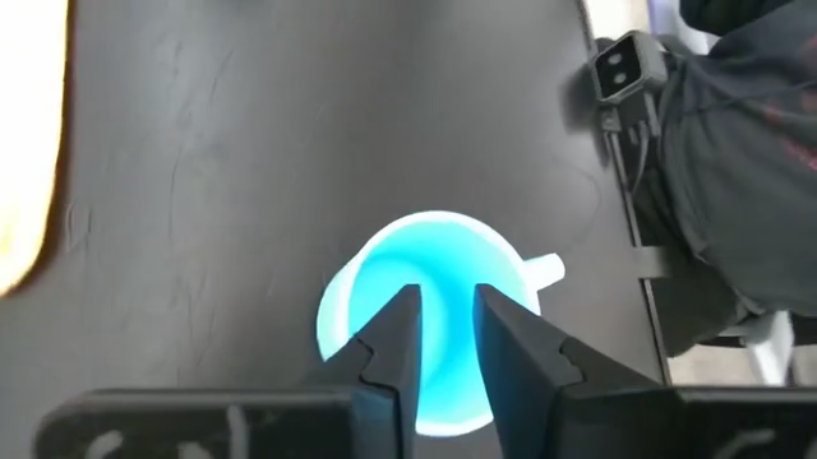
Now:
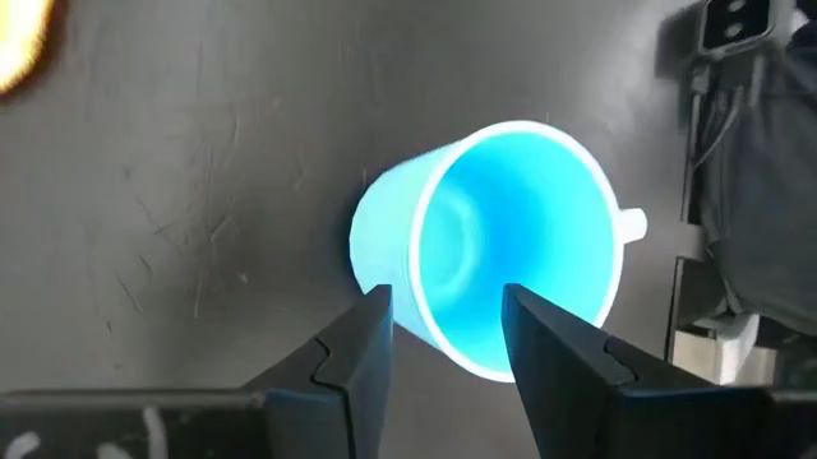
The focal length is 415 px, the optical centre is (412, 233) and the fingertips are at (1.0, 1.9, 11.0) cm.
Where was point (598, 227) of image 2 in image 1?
[506, 282]
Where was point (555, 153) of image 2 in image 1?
[456, 230]
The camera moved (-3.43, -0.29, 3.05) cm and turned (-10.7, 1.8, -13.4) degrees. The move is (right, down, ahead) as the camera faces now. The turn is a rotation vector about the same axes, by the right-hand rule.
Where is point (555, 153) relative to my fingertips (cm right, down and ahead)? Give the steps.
Match in image 1: (456, 230)
Lens distortion: small
Without the rotation = (456, 230) rotated by (10.7, -1.8, 13.4) degrees = (452, 161)
Shift in x = 452 - 555 = -103 px
Pixels from centre = 452 - 412 = 40 px
Depth = (focal length * move right - pixels from centre * move ahead) / shift = (415 * (-3.43) - 40 * 3.05) / (-103) = (-1423.45 - 122) / (-103) = -1545.45 / (-103) = 15.0 cm
Right of the camera = (x - centre x) * depth / focal length = (555 - 412) * 15.0 / 415 = 5.2 cm
Down from the camera = (y - centre y) * depth / focal length = (153 - 233) * 15.0 / 415 = -2.9 cm
Offset = (right, down, depth) - fingertips = (5.2, -2.9, 15.0) - (1.0, 1.9, 11.0) = (4.2, -4.8, 4.0) cm
Between the fingers? no
